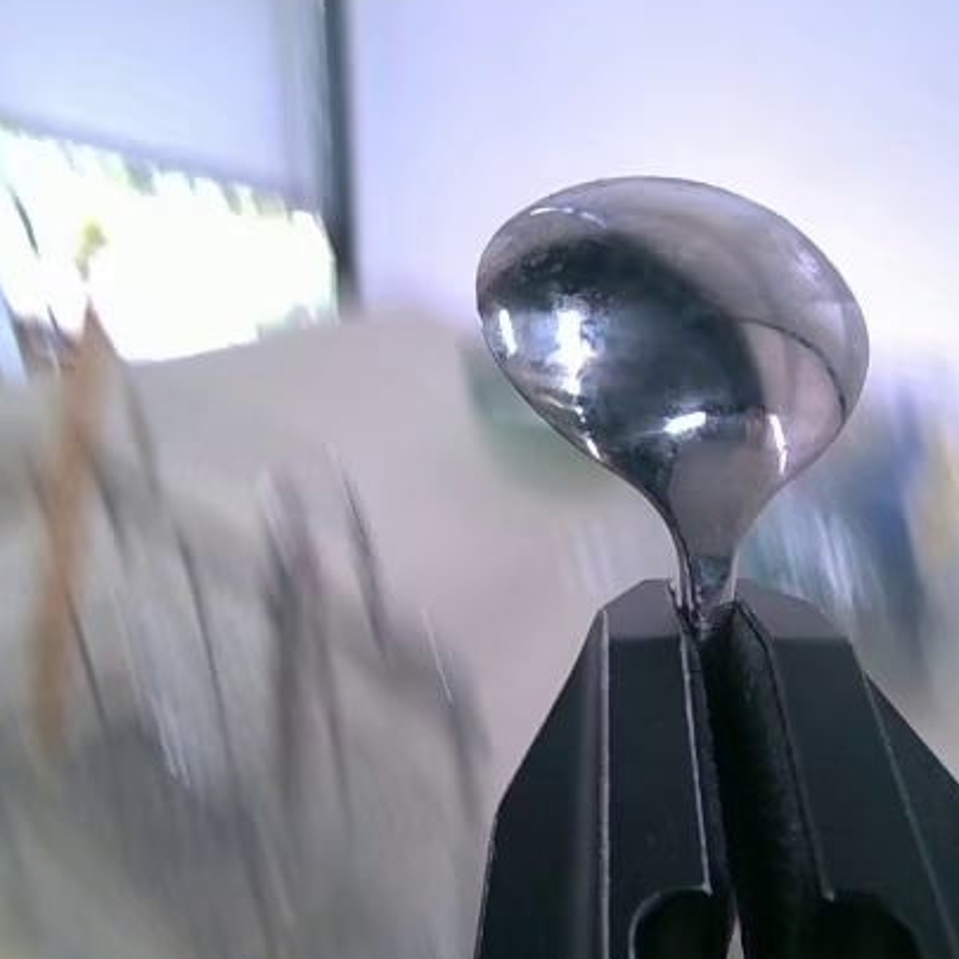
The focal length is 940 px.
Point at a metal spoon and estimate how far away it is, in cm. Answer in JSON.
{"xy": [676, 370], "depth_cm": 10.2}
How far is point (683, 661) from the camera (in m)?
0.076
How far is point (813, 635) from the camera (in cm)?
7.8
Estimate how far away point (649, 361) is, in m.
0.103
